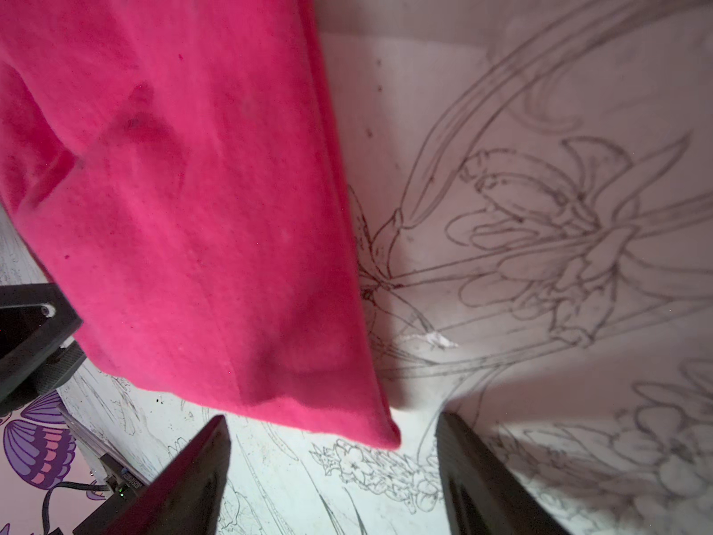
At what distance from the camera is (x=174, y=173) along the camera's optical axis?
0.267ft

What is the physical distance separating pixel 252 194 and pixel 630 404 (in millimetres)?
101

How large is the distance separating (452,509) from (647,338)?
0.208 ft

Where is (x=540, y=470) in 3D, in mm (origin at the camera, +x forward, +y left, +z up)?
(89, -51, -53)

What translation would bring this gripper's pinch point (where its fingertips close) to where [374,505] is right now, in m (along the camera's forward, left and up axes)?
(0.038, -0.014, -0.048)

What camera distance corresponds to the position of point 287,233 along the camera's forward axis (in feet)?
0.27

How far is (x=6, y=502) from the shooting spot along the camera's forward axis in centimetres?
47.8

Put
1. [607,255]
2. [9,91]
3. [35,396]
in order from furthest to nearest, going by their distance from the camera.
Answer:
[35,396] → [9,91] → [607,255]

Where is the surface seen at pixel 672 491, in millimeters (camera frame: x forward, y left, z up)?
(75, -71, -47)

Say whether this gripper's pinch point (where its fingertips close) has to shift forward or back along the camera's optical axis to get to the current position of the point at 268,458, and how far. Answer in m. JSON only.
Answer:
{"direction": "forward", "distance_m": 0.074}

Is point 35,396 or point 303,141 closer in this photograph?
point 303,141

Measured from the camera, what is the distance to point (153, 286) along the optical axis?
3.87 inches

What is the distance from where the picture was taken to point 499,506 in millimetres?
65

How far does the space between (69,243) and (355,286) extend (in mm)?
107

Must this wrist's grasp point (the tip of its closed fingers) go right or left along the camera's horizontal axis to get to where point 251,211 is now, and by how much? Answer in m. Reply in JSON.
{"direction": "left", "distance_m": 0.023}

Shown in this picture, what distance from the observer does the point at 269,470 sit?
0.570 feet

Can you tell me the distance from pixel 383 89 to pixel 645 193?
0.06m

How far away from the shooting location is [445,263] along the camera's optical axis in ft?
0.26

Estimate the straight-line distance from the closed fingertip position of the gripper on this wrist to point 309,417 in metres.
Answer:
0.02

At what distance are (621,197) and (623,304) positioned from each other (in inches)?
0.82

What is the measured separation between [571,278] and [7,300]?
0.21 meters

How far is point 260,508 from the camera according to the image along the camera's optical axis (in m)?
0.20

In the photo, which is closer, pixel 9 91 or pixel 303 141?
pixel 303 141

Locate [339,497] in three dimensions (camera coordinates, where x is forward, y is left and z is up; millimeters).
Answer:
(146, 9, -103)

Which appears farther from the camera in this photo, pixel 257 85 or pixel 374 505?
pixel 374 505

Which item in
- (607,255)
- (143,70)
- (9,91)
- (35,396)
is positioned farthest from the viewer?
(35,396)

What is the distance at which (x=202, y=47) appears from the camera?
0.07m
